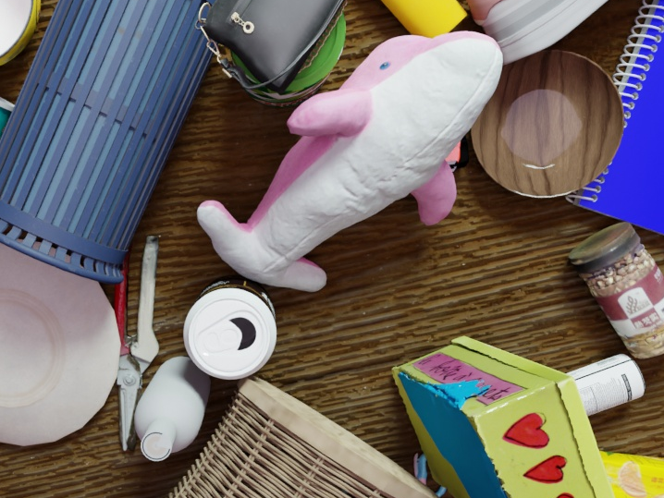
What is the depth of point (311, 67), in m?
0.616
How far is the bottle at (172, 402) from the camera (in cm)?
67.7
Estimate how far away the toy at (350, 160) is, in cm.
67.5
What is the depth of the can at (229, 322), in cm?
69.9
